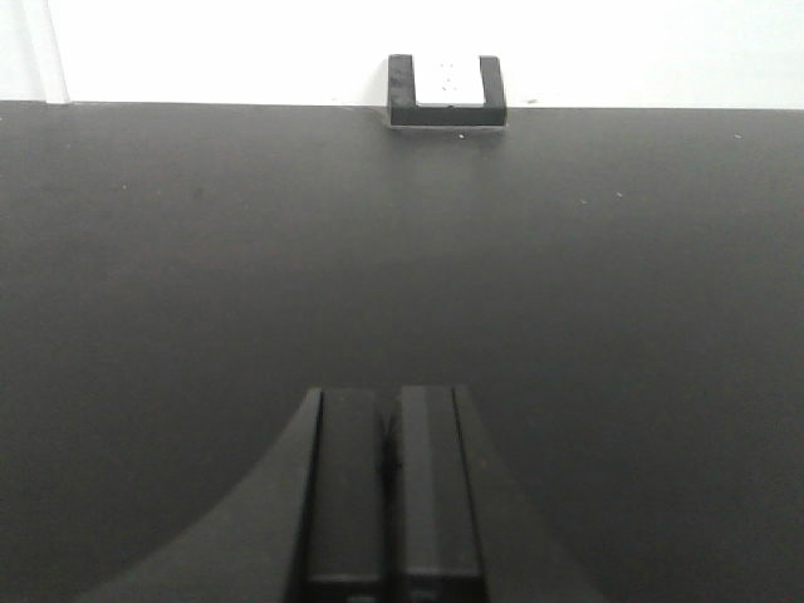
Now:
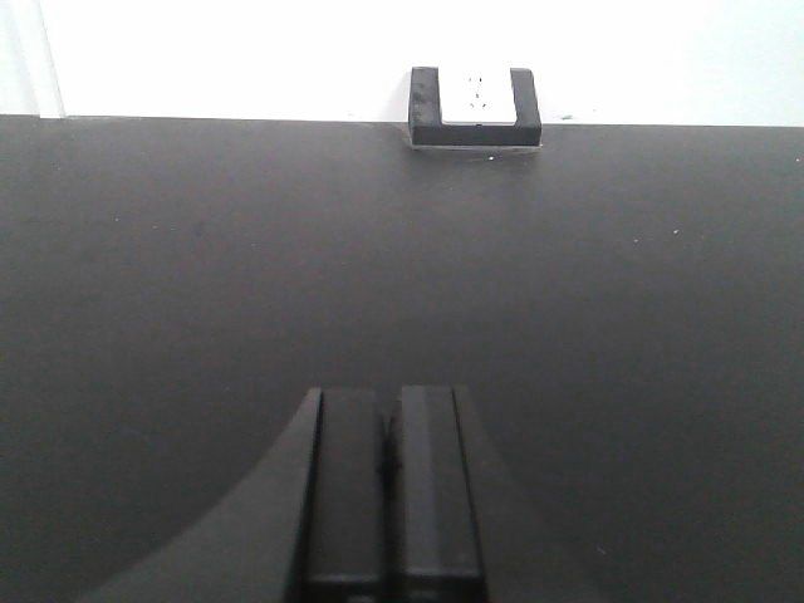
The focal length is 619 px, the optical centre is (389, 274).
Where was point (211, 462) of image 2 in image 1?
[220, 366]
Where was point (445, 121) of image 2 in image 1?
[420, 103]
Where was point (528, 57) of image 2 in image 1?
[498, 45]
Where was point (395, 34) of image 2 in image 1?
[373, 24]
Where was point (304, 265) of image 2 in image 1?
[293, 224]
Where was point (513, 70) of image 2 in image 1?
[481, 57]
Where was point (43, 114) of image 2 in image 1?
[49, 100]
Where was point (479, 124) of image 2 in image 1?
[451, 106]
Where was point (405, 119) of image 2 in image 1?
[383, 103]
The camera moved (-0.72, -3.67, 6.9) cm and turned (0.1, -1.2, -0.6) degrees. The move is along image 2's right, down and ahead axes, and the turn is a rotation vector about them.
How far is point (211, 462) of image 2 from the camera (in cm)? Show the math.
Same point in image 1: (220, 366)
Lens distortion: small
Without the rotation = (220, 366) rotated by (-0.1, 1.2, 0.6) degrees = (233, 365)
Parallax in y = 365 - 462 = -97 px
Pixels from centre = 365 - 274 = 91 px
Depth = (focal length * move down - pixels from centre * move ahead) / parallax = (619 * (-3.67) - 91 * 6.9) / (-97) = (-2271.73 - 627.9) / (-97) = -2899.63 / (-97) = 29.9 cm
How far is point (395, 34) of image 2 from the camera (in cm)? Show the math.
Same point in image 1: (373, 24)
Lens distortion: small
Without the rotation = (373, 24) rotated by (-0.1, 1.2, 0.6) degrees = (389, 25)
Parallax in y = 25 - 34 = -9 px, too small to triangulate
Depth by eye ≈ 73.1 cm
